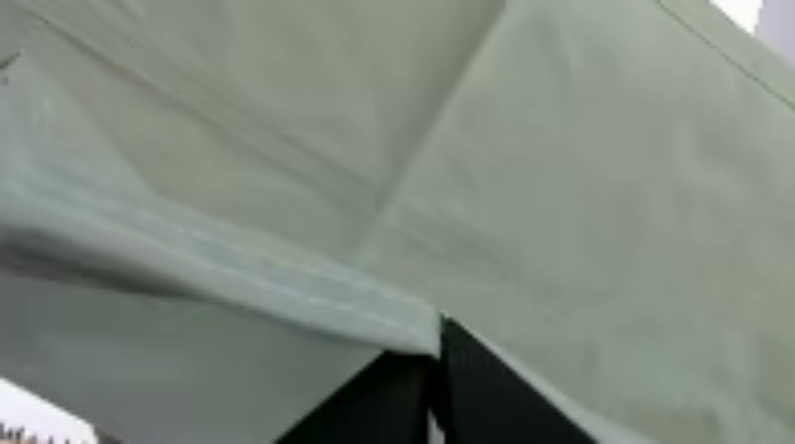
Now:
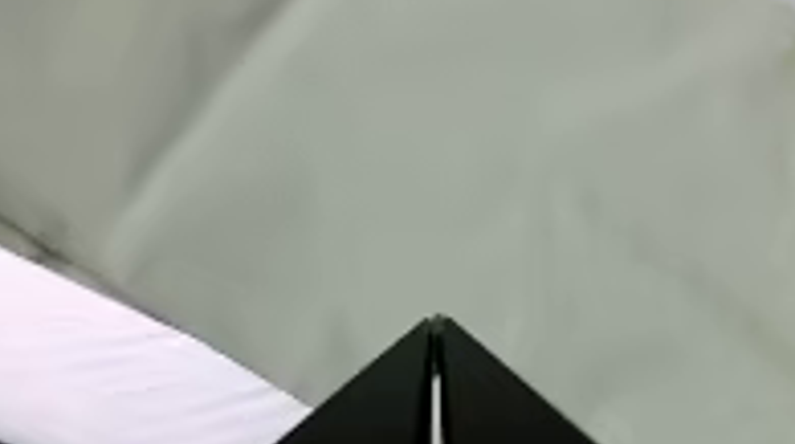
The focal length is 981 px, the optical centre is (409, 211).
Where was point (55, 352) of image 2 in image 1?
out of view
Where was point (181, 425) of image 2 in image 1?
out of view
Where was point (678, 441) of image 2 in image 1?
out of view
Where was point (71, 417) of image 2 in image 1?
out of view
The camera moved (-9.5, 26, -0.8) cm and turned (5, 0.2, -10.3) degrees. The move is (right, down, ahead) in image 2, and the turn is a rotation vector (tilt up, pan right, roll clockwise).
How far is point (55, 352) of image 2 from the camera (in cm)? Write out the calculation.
Match in image 1: out of view, so can't triangulate
Estimated depth ≈ 30.4 cm
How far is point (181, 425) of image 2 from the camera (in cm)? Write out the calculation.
Match in image 1: out of view, so can't triangulate
Estimated depth ≈ 31.6 cm
